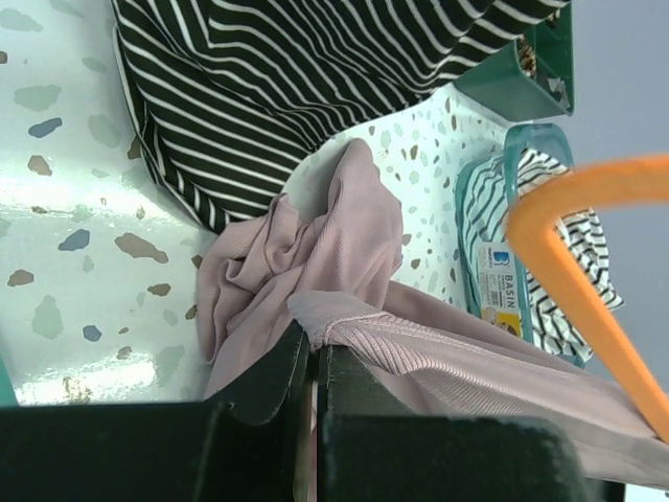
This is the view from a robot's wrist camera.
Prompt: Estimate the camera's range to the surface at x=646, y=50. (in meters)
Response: ~0.660 meters

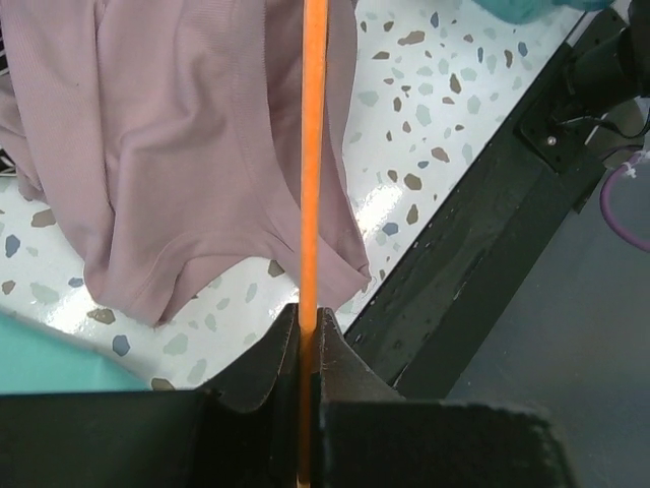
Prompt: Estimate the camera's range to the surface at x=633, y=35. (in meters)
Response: ~0.330 meters

